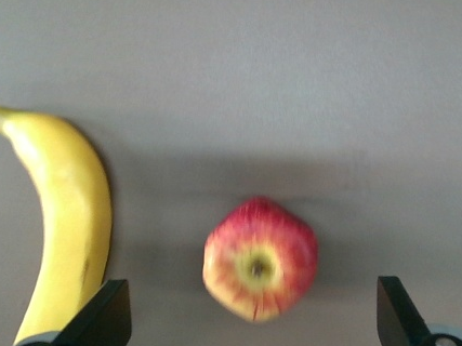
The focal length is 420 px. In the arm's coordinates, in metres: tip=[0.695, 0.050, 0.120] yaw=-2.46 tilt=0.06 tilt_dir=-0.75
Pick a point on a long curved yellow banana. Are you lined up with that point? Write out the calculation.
Long curved yellow banana: at (61, 223)
Going straight down, the gripper lands at: (267, 226)
Offset right in the picture ≈ -0.132 m
Offset up in the picture ≈ 0.001 m
Picture right, in the arm's axes = (cos(yaw), sin(yaw)) = (cos(-2.46), sin(-2.46)) = (-0.777, -0.630)
Picture up, in the arm's axes = (-sin(yaw), cos(yaw)) = (0.630, -0.777)
Move = offset right × picture right + offset up × picture up = -0.132 × (-0.777, -0.630) + 0.001 × (0.630, -0.777) = (0.103, 0.082) m
New position = tip + move = (0.695, 0.050) + (0.103, 0.082) = (0.798, 0.132) m
Length of the move = √(0.103² + 0.082²) = 0.132 m
Lined up (within 0.02 m)? 0.132 ≥ 0.02, so no
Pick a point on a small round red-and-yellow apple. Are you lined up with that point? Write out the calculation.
Small round red-and-yellow apple: at (260, 257)
Going straight down, the gripper lands at: (267, 226)
Offset right in the picture ≈ -0.004 m
Offset up in the picture ≈ -0.020 m
Picture right, in the arm's axes = (cos(yaw), sin(yaw)) = (cos(-2.46), sin(-2.46)) = (-0.777, -0.630)
Picture up, in the arm's axes = (-sin(yaw), cos(yaw)) = (0.630, -0.777)
Move = offset right × picture right + offset up × picture up = -0.004 × (-0.777, -0.630) + (-0.020) × (0.630, -0.777) = (-0.009, 0.018) m
New position = tip + move = (0.695, 0.050) + (-0.009, 0.018) = (0.686, 0.068) m
Length of the move = √((-0.009)² + 0.018²) = 0.02012 m
Lined up (within 0.02 m)? 0.02012 ≥ 0.02, so no
